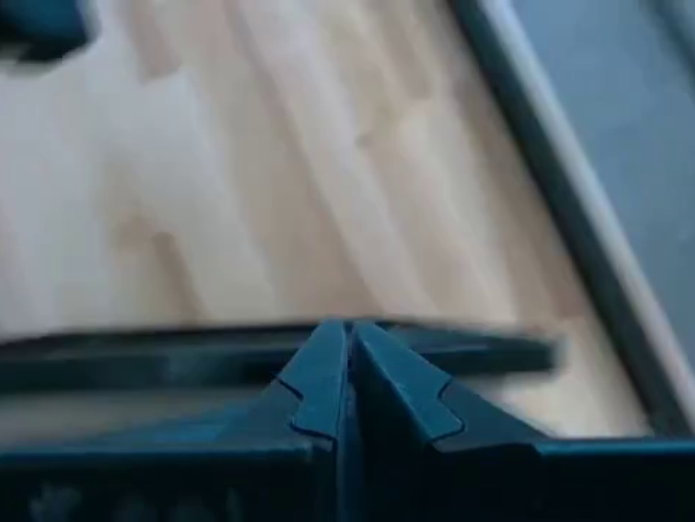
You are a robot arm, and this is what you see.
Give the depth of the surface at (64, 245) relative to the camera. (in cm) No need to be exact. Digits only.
27

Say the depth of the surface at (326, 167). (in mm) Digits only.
303

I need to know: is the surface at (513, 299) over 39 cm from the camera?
nope

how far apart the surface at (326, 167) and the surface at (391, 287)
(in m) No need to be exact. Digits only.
0.09

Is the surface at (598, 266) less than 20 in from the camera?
yep

